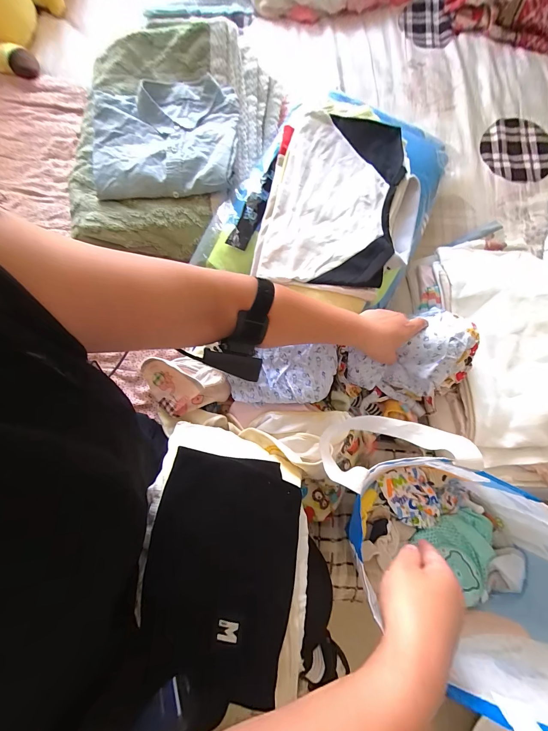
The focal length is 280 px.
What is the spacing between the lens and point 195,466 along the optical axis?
1.189 feet

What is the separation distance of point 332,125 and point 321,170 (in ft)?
0.28

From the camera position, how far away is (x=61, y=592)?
254 millimetres

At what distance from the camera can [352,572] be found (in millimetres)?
493

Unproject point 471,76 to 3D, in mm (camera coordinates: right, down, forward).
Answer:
(518, -760, 734)

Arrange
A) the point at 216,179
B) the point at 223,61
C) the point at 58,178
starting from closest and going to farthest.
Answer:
the point at 216,179, the point at 223,61, the point at 58,178

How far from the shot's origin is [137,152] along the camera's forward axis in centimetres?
52.5

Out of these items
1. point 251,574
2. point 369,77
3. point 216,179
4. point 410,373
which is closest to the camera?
point 251,574

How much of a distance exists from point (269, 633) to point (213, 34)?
96.0 cm

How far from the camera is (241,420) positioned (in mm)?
475

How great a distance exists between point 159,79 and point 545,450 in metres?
0.97

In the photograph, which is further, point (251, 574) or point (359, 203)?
point (359, 203)

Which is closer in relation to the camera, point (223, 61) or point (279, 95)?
point (223, 61)

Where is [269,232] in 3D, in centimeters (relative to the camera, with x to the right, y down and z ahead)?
(-0.9, -23.0, 48.3)

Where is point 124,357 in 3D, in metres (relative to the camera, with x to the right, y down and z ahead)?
(-0.297, -0.016, 0.553)

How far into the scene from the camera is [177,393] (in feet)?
1.45

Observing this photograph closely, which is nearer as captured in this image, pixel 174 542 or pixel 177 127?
pixel 174 542

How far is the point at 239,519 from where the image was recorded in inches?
13.87

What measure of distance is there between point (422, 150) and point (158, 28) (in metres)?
0.58

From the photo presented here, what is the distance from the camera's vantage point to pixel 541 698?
9.47 inches

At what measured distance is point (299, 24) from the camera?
74.9 centimetres

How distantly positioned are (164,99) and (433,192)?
0.56 m

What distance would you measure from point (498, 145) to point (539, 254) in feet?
1.01
